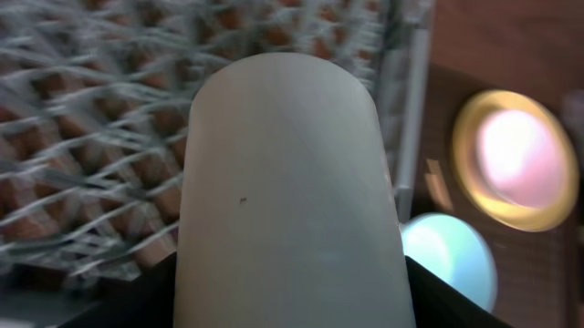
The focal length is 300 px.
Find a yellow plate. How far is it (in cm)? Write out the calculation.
Location: (527, 219)
Edge pixels: (515, 93), (515, 227)
Apparent size = 227 - 93 = 134 px
True size ≈ 18.0 cm
Distance from the camera = focal length * true size / apparent size = 300 * 18.0 / 134 = 40.3 cm
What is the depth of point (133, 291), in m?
0.067
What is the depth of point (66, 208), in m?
0.264
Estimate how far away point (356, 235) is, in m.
0.070
